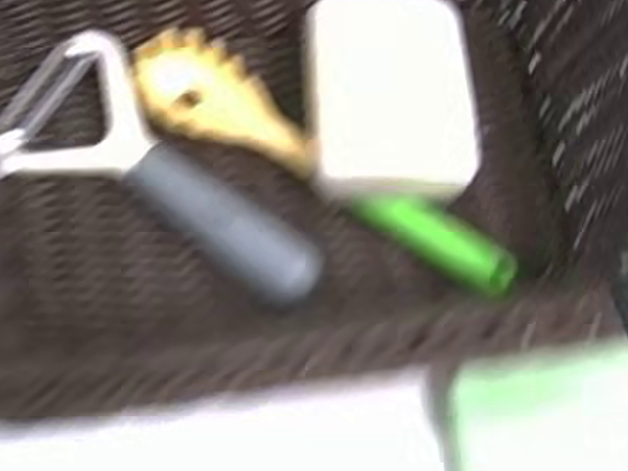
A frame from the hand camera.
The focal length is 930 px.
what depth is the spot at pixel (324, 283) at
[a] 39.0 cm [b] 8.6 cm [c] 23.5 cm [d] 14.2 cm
[a]
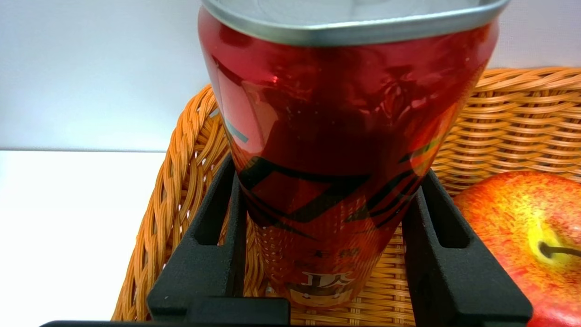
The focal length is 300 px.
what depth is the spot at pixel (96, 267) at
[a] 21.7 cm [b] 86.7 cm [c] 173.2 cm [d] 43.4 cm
[a]
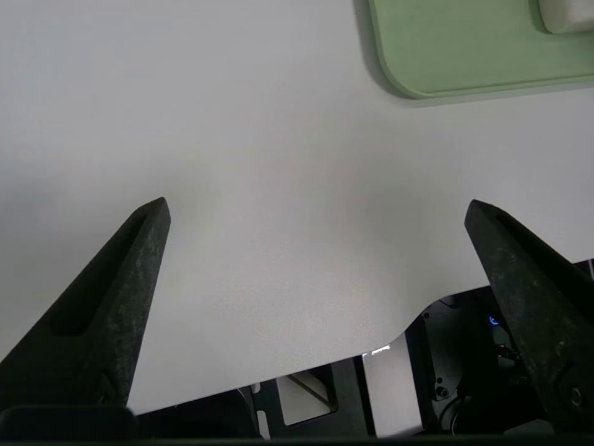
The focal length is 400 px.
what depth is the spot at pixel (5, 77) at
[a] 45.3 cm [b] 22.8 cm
[b]
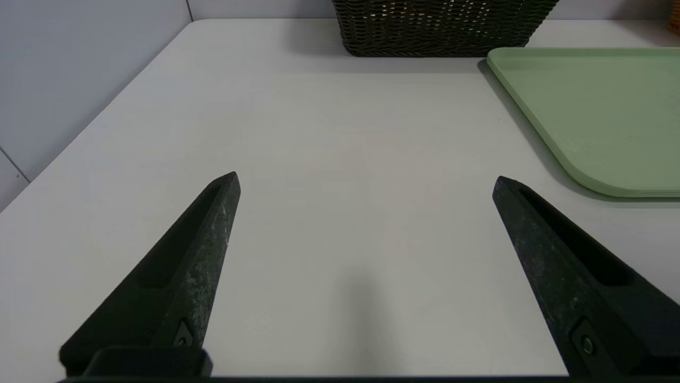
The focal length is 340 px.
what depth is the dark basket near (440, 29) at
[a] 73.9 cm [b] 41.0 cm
[b]
